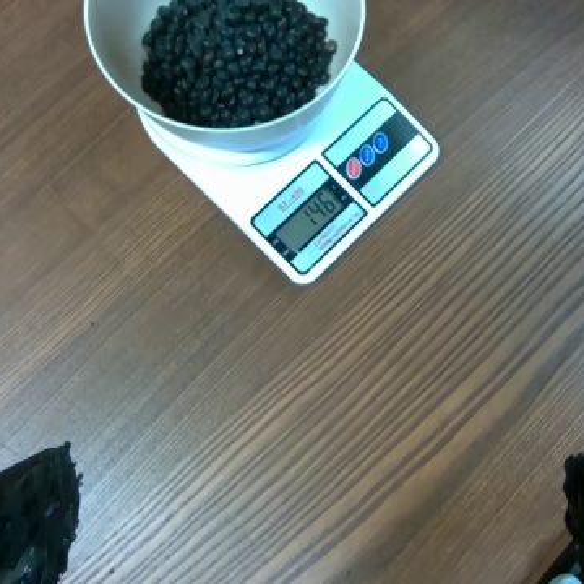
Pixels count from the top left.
Projected onto the approach axis, the distance from the fingertips to the bowl at (111,33) comes to 29.8 centimetres.
To line the gripper up with the bowl at (111,33), it should move 14.1 centimetres left and 7.5 centimetres up.
The gap from the gripper tips to the scale at (309,192) is around 30.5 centimetres.
